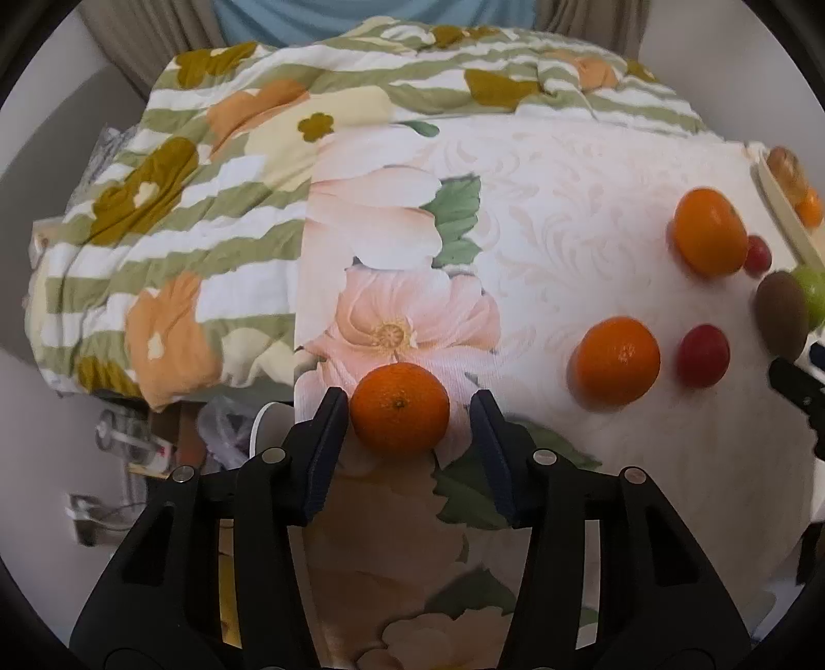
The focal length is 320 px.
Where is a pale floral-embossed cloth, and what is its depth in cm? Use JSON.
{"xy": [551, 217], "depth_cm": 16.0}
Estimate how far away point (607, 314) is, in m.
0.135
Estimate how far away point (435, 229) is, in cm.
16.3
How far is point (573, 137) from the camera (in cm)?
19.2
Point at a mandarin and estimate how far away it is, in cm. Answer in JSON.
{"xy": [399, 405], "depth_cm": 10.1}
